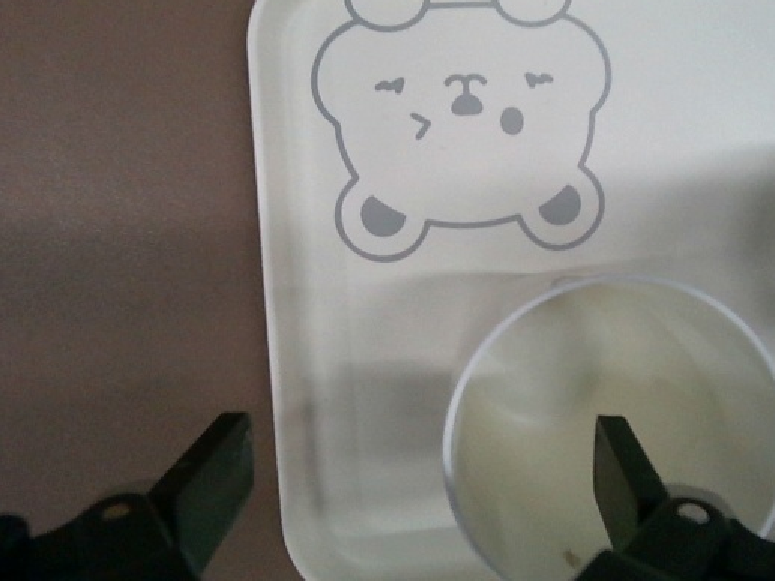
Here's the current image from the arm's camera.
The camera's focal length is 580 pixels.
[request] What movement along the gripper's own three axes takes its tips to the tray at <696, 27>? Reply in plain English.
[reply] Roughly 0.095 metres to the right, 0.130 metres up and 0.055 metres forward.
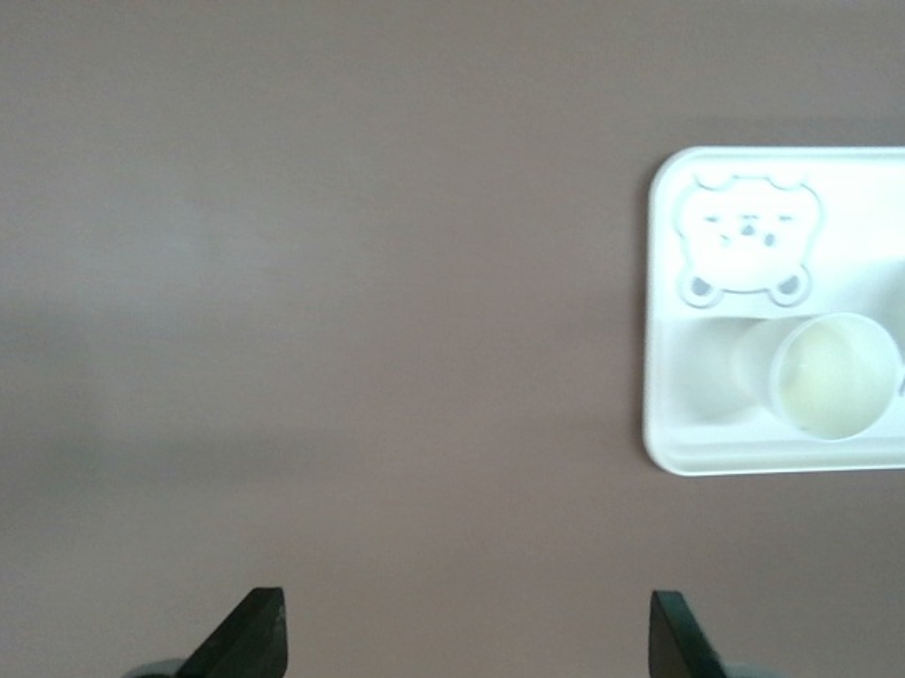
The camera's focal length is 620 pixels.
[request] What movement along the gripper's own three axes takes its tips to the tray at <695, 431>? Reply in plain English.
[reply] Roughly 0.144 metres to the right, 0.008 metres up and 0.278 metres forward.
